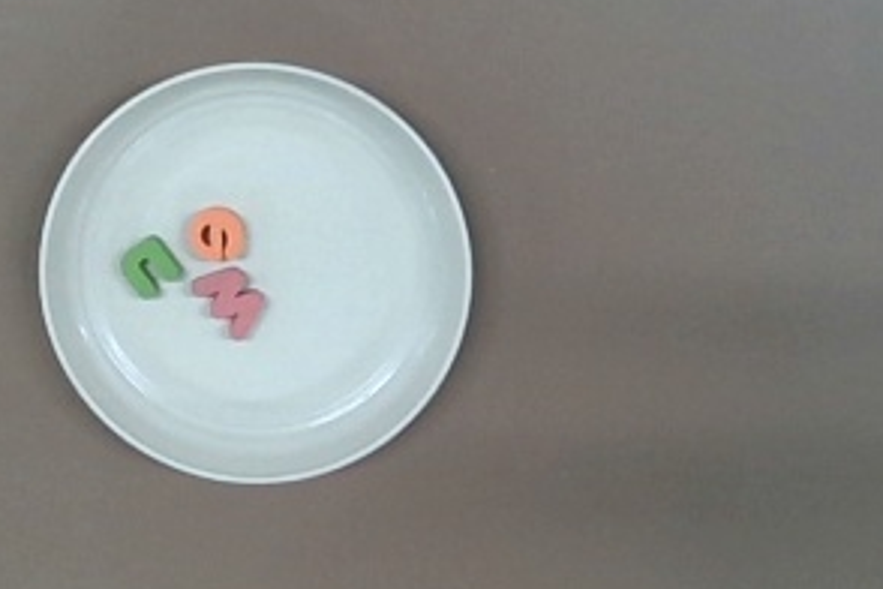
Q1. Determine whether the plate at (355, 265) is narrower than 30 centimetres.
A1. Yep.

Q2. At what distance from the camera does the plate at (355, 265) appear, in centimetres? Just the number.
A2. 55.6

